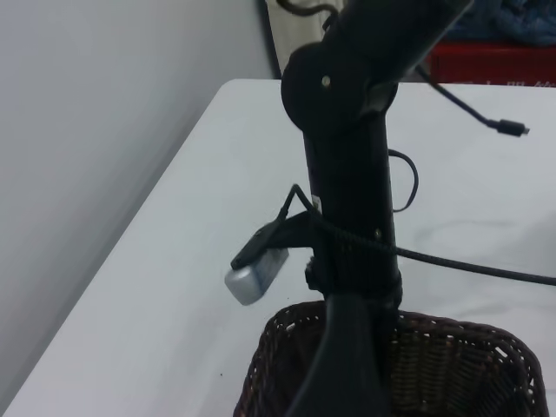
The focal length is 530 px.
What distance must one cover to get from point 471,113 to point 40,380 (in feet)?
2.267

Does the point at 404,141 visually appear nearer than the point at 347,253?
No

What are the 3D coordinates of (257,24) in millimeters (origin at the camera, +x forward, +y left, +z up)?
(1242, 61, 443)

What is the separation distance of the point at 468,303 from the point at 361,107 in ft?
1.122

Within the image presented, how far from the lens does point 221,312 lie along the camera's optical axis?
2.187 feet

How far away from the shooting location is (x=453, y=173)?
732 mm

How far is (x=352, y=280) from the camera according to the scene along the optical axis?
427 mm

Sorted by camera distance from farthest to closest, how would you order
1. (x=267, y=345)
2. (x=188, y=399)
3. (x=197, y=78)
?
(x=197, y=78)
(x=188, y=399)
(x=267, y=345)

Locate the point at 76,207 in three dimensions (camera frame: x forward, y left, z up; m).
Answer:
(0.782, 0.303, 0.012)

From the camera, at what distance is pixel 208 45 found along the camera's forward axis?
105.9 centimetres

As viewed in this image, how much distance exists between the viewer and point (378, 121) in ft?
1.205

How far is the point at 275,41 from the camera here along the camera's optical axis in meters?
1.299

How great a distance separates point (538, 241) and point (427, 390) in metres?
0.238

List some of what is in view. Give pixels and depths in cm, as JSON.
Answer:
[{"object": "black basket", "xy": [451, 365], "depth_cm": 49.0}]

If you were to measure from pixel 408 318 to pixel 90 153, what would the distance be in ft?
1.767

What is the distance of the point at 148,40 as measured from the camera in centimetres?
88.4

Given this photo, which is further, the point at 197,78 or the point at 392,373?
the point at 197,78

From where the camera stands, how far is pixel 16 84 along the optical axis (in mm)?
662
